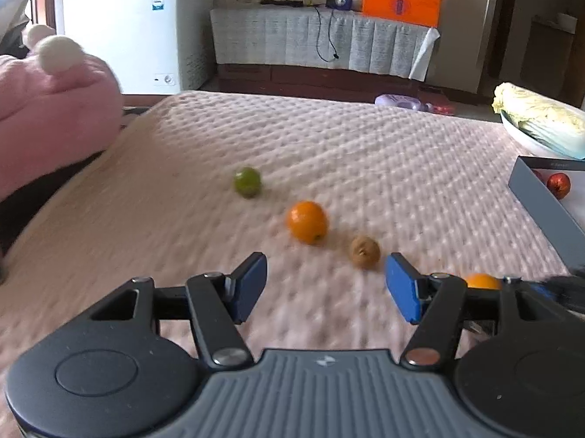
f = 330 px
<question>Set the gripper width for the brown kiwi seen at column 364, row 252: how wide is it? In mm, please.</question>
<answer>23</answer>
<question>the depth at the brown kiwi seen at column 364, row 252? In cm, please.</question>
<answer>23.2</answer>
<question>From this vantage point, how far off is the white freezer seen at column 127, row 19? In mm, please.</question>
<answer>1314</answer>
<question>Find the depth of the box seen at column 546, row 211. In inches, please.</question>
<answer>11.1</answer>
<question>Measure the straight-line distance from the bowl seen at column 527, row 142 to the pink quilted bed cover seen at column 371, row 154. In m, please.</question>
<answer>0.249</answer>
